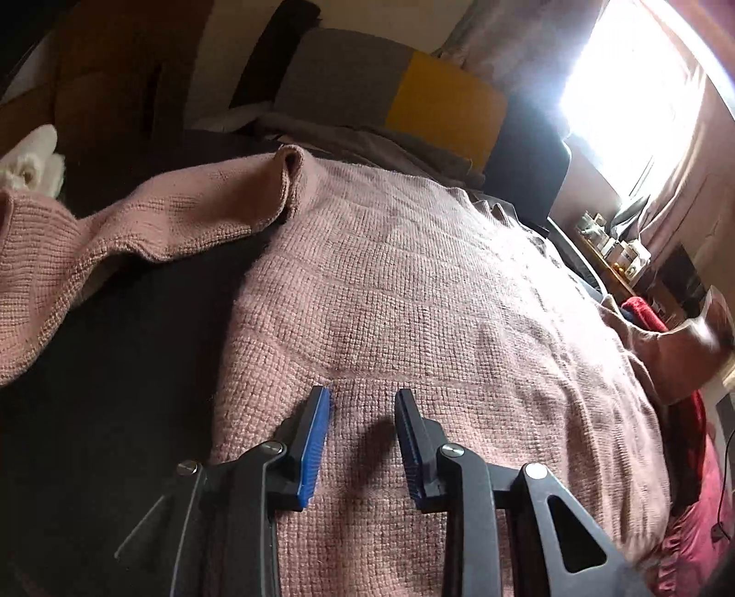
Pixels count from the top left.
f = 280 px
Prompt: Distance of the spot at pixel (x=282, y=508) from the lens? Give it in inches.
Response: 2.6 in

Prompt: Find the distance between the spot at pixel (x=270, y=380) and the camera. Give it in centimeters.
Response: 10.9 cm

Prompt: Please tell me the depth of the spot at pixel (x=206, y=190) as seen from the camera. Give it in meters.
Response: 0.168 m

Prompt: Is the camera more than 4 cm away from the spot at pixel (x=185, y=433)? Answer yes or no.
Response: yes

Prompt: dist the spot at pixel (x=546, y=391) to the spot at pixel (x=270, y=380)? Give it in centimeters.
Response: 17.2 cm

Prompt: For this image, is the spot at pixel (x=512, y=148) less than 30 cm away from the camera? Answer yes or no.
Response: no

